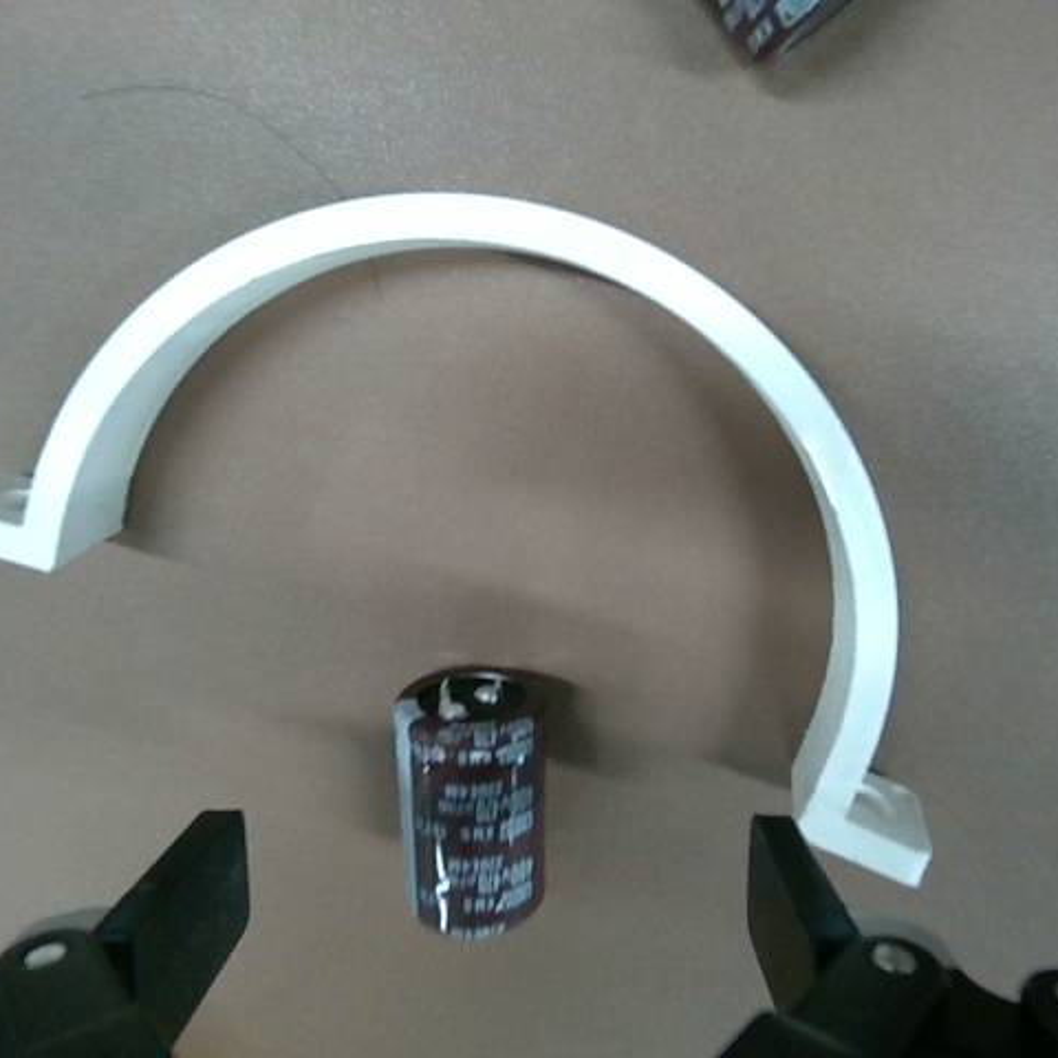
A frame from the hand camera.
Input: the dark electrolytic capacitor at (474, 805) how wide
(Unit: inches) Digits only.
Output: 1
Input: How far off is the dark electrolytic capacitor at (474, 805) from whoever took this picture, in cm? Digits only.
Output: 16
